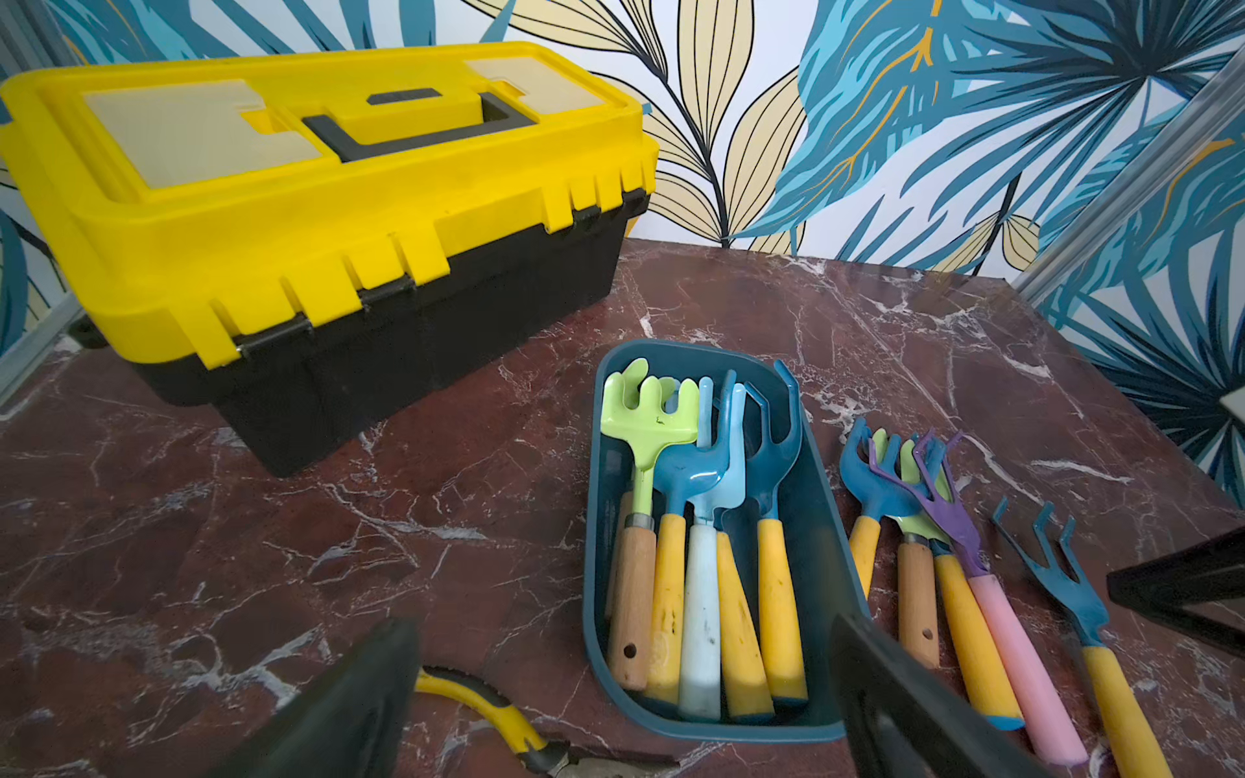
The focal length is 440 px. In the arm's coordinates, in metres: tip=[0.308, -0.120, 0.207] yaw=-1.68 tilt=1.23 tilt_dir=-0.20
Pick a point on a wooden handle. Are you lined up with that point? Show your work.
Wooden handle: pixel (633, 609)
Going straight down, the gripper lands at: (538, 741)
Error right in the image ≈ 0.043 m
Error up in the image ≈ 0.052 m
Image right, in the arm's axes = (cos(yaw), sin(yaw)) = (cos(-1.68), sin(-1.68)) = (-0.109, -0.994)
Image up, in the arm's axes = (-sin(yaw), cos(yaw)) = (0.994, -0.109)
Move = error right * image right + error up * image up = 0.043 * (-0.109, -0.994) + 0.052 * (0.994, -0.109) = (0.047, -0.048) m
Target = tip + move = (0.308, -0.120) + (0.047, -0.048) = (0.355, -0.168) m
Length of the move = sqrt(0.047^2 + (-0.048)^2) = 0.067 m
Lined up (within 0.02 m)? 0.067 >= 0.02, so no
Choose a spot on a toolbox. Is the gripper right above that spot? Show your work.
Toolbox: pixel (317, 228)
Going straight down, the gripper lands at: (538, 741)
Error right in the image ≈ -0.141 m
Error up in the image ≈ 0.167 m
Image right, in the arm's axes = (cos(yaw), sin(yaw)) = (cos(-1.68), sin(-1.68)) = (-0.109, -0.994)
Image up, in the arm's axes = (-sin(yaw), cos(yaw)) = (0.994, -0.109)
Move = error right * image right + error up * image up = -0.141 * (-0.109, -0.994) + 0.167 * (0.994, -0.109) = (0.181, 0.122) m
Target = tip + move = (0.308, -0.120) + (0.181, 0.122) = (0.489, 0.002) m
Length of the move = sqrt(0.181^2 + 0.122^2) = 0.218 m
Lined up (within 0.02 m)? 0.218 >= 0.02, so no
